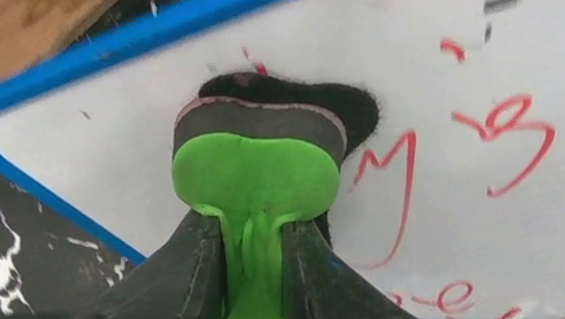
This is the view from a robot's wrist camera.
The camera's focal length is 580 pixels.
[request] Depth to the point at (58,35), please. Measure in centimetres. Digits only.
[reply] 30
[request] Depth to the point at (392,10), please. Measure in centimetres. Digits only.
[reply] 11
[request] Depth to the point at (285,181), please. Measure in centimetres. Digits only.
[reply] 12
